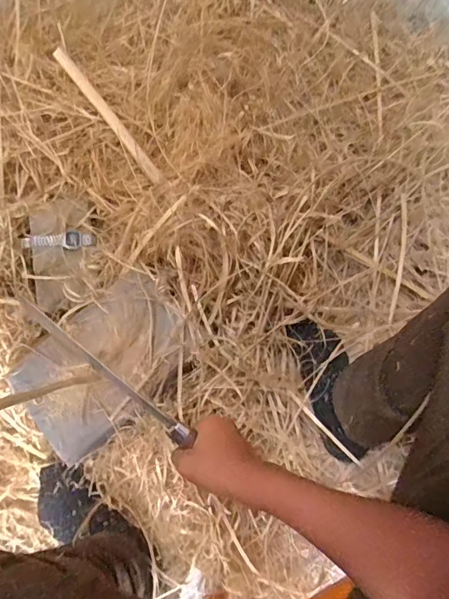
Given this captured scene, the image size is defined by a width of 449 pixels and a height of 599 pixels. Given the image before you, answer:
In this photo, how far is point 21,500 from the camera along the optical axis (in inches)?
26.27

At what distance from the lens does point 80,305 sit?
671 millimetres

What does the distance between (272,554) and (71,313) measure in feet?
1.586

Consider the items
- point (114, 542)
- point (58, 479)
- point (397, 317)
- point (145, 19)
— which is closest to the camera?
point (114, 542)

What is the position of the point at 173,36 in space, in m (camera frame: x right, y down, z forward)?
(-0.097, -0.496, 0.783)

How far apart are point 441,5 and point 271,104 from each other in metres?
0.410

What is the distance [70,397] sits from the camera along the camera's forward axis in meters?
0.617

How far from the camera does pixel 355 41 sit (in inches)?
30.90

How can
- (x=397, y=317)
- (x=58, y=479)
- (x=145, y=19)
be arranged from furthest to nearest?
1. (x=145, y=19)
2. (x=397, y=317)
3. (x=58, y=479)

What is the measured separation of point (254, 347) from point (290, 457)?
18.5 centimetres

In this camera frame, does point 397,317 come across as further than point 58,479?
Yes

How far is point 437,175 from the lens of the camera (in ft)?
2.614

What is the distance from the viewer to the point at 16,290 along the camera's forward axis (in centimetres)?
73.0

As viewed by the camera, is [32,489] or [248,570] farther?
[32,489]

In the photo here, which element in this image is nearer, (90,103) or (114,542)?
(114,542)

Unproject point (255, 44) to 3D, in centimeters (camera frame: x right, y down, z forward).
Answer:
(5.7, -46.2, 75.4)

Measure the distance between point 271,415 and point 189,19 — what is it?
0.724 metres

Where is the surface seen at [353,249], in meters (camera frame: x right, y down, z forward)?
(0.236, -0.091, 0.761)

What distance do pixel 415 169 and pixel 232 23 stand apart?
1.419 ft

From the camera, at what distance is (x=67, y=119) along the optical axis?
31.24 inches

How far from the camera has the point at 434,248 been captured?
2.527ft

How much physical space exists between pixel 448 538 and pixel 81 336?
52.0cm

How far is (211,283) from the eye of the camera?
0.656 meters
